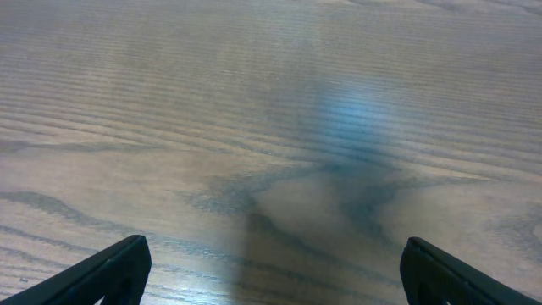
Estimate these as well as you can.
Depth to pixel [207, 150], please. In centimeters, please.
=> 21.9 cm.
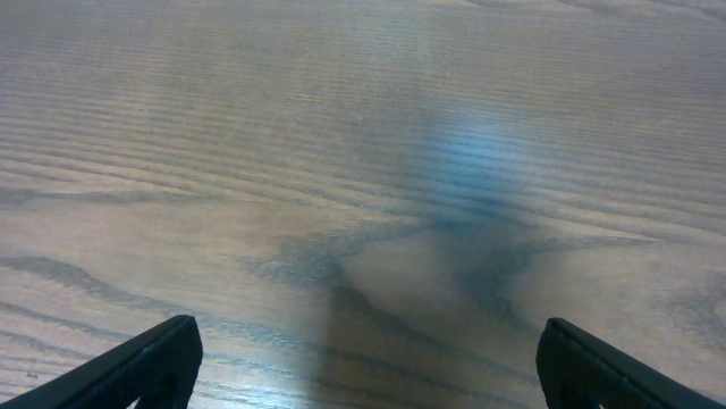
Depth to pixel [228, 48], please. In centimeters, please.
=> 27.0 cm.
